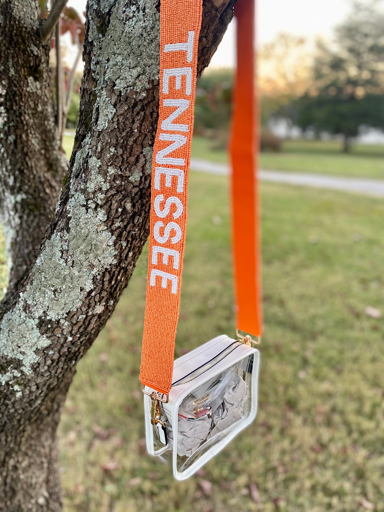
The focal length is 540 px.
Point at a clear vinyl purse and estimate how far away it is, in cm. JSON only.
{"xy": [202, 404], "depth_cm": 78.1}
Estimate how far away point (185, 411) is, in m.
0.761
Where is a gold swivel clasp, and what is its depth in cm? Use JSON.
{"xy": [156, 406], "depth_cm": 74.6}
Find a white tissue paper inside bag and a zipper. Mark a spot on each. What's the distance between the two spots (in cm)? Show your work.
White tissue paper inside bag: pixel (209, 410), depth: about 79.0 cm
Zipper: pixel (208, 364), depth: about 77.5 cm
Gap in the image plane: about 7.1 cm
Depth gap = 79.0 - 77.5 = 1.5 cm
Distance = sqrt(gap in the image plane^2 + depth gap^2) = sqrt(7.1^2 + 1.5^2) = 7.3 cm
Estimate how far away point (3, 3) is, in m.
0.779
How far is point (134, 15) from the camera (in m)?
0.657
